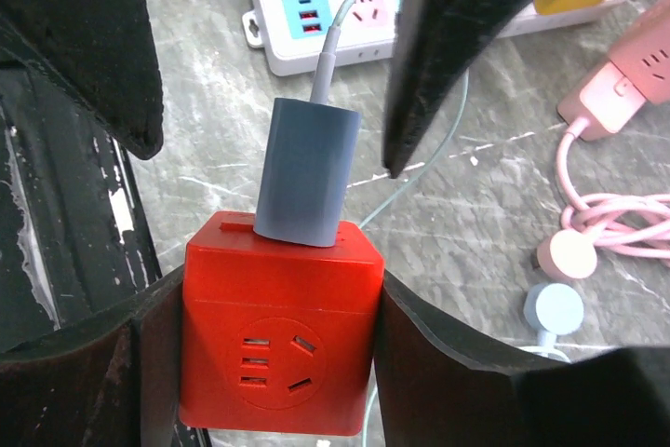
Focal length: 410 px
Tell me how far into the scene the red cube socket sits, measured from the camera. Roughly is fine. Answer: approximately 0.12 m
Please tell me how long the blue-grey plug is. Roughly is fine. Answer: approximately 0.04 m
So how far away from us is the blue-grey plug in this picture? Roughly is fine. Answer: approximately 0.12 m
